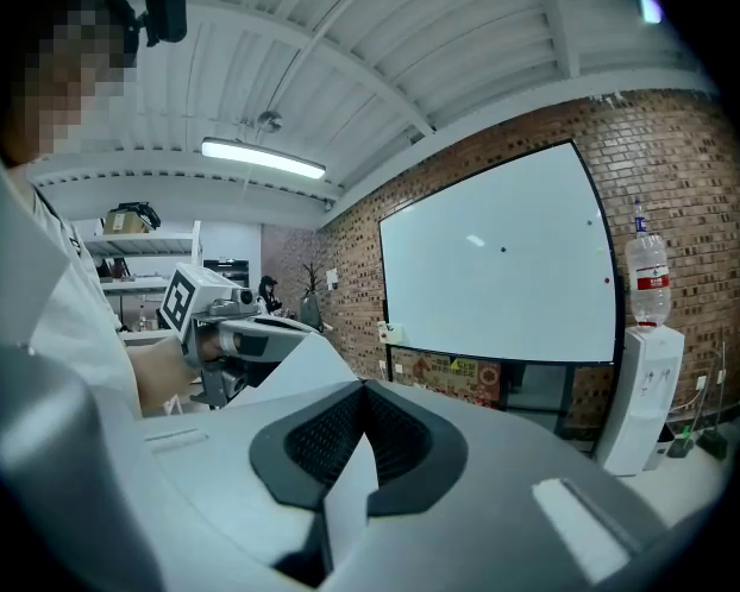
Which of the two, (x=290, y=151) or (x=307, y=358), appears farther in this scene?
(x=290, y=151)

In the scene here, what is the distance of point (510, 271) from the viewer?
59.8cm

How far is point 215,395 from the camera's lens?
0.521 ft

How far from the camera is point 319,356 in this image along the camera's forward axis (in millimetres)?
174

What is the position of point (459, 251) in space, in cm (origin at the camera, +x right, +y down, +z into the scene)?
(41.1, -20.4, 76.2)

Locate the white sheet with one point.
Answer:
(345,485)

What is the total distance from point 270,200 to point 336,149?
121.9cm

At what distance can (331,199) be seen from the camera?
2580 millimetres

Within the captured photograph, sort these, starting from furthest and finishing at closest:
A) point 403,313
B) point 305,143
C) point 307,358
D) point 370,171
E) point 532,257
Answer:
point 370,171 → point 305,143 → point 403,313 → point 532,257 → point 307,358

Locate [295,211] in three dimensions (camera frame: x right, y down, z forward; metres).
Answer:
(-1.130, -1.297, 2.476)

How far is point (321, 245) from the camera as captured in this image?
9.239 ft

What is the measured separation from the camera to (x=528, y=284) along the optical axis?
54.8 centimetres

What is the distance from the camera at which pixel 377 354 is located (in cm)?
197.1

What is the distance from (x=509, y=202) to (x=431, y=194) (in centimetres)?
39.9

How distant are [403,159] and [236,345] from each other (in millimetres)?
2186

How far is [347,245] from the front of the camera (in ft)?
7.628

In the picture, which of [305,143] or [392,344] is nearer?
[392,344]

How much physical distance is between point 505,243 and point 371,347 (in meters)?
1.725
